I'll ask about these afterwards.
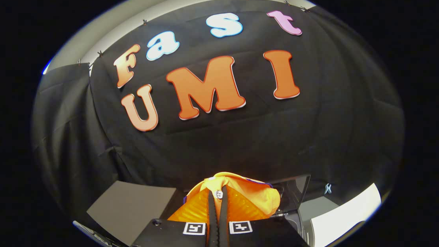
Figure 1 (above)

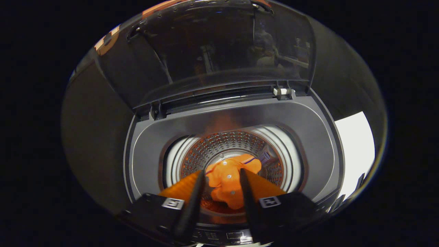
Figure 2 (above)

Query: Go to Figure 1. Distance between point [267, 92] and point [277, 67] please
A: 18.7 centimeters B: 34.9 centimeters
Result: A: 18.7 centimeters
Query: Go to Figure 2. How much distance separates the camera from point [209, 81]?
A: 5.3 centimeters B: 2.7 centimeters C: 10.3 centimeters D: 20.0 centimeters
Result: D: 20.0 centimeters
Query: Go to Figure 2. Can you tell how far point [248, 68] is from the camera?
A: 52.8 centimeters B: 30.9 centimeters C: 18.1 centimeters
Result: C: 18.1 centimeters
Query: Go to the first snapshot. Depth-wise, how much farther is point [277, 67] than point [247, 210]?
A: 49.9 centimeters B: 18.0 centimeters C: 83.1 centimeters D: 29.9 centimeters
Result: A: 49.9 centimeters
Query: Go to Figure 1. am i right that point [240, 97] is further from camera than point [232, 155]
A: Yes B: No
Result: B: No
